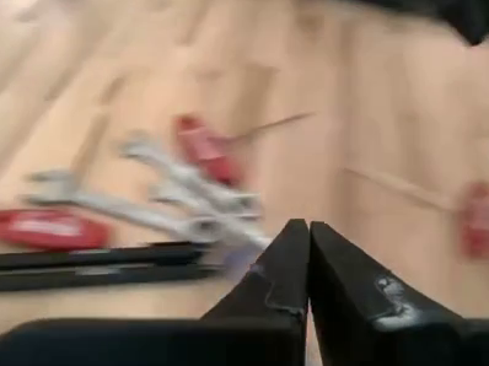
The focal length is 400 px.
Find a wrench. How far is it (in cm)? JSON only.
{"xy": [195, 230], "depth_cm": 27.1}
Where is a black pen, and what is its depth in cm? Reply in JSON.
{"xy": [176, 253], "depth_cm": 25.1}
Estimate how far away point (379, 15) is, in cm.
51.2
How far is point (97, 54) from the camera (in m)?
0.373
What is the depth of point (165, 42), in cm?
40.2
